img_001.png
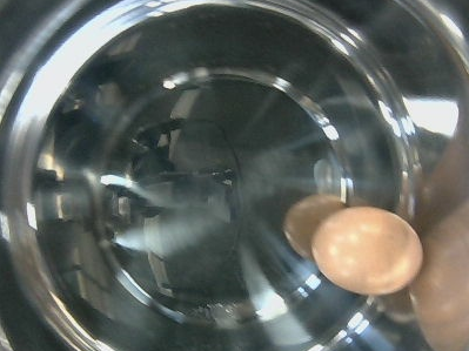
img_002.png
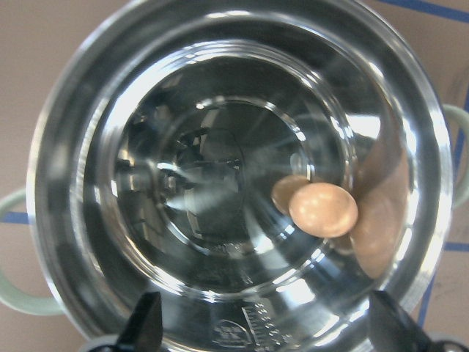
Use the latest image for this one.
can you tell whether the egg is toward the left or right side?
right

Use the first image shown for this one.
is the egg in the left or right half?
right

